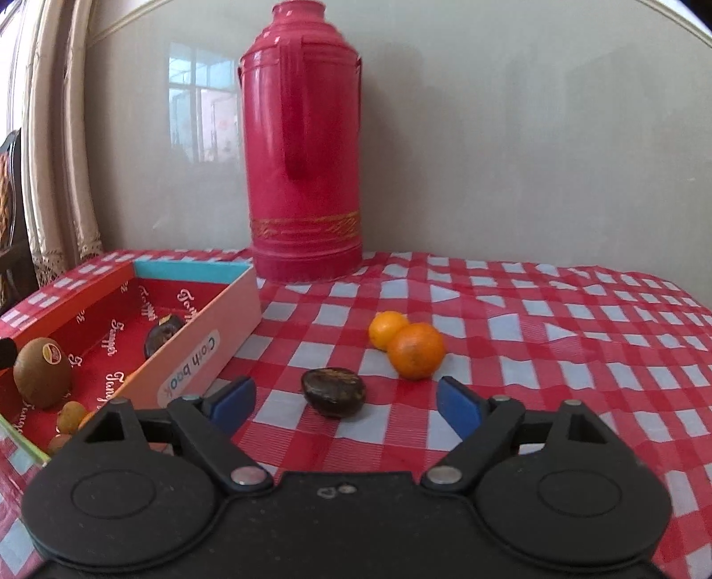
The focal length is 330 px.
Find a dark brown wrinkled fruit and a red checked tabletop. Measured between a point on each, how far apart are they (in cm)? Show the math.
Dark brown wrinkled fruit: at (334, 392), depth ≈ 18.7 cm
Red checked tabletop: at (556, 356), depth ≈ 24.0 cm
Offset across the image ≈ 18.7 cm
Depth offset = 24.0 - 18.7 = 5.3 cm
Distance = √(offset across the image² + depth offset²) = √(18.7² + 5.3²) = 19.4 cm
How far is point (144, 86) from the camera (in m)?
0.46
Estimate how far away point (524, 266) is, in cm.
43.0
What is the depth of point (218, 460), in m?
0.06
